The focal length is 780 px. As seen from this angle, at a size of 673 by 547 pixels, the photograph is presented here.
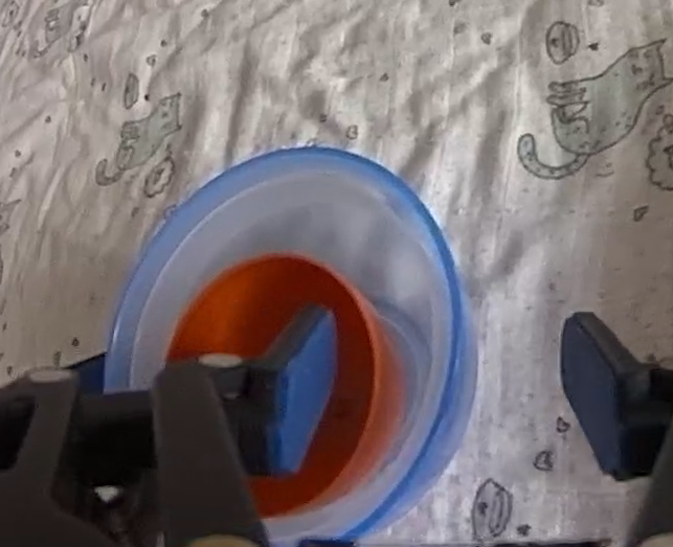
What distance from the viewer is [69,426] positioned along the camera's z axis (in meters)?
0.084

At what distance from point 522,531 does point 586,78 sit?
4.97 inches

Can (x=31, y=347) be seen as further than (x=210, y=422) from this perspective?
Yes

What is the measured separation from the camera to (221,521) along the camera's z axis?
0.218ft

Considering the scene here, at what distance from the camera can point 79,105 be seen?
350mm

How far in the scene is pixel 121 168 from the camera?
31.3 centimetres

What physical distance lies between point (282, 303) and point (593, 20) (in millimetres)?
126

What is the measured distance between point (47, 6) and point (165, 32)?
0.134 metres

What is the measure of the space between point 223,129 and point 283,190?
118 mm

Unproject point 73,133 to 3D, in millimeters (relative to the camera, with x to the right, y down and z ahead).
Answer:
(-124, -61, 345)

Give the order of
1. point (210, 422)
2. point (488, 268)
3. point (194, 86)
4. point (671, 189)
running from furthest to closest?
point (194, 86), point (488, 268), point (671, 189), point (210, 422)

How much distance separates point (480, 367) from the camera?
201 mm

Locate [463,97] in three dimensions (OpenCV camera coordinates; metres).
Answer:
(0.038, -0.053, 0.231)

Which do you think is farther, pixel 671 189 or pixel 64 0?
pixel 64 0

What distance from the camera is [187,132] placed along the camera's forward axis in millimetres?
297

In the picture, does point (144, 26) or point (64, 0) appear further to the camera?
point (64, 0)

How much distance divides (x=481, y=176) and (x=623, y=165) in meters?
0.041

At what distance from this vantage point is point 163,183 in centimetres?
29.3

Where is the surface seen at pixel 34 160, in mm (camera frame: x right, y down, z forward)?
(-149, -50, 357)

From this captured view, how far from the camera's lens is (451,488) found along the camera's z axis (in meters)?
0.195

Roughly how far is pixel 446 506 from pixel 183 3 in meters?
0.245

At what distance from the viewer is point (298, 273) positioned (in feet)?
0.560

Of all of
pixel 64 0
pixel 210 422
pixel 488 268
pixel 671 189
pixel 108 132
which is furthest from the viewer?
pixel 64 0
